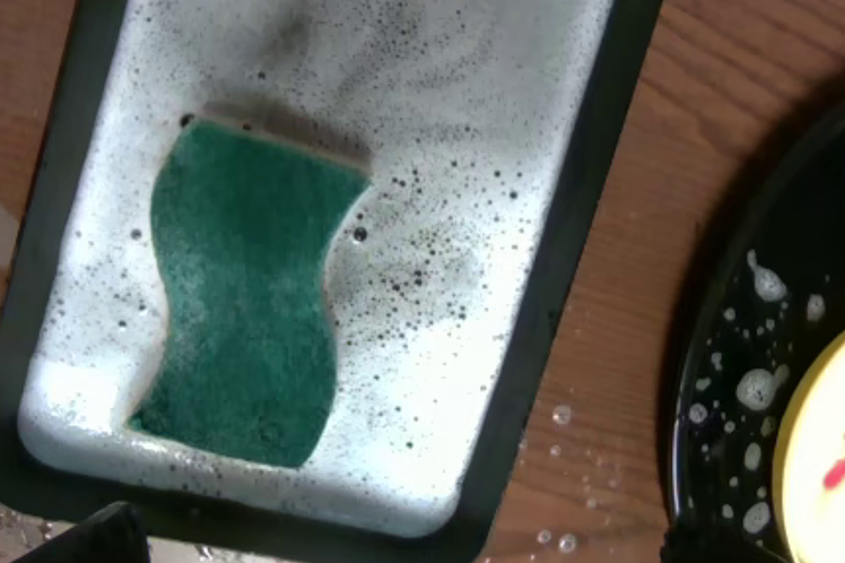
If the camera swivels sideways, in which direction, right or left, is the green sponge lost before it is ever centred?
Answer: right
For someone behind the camera facing the same way, is the green sponge on their right-hand side?
Answer: no
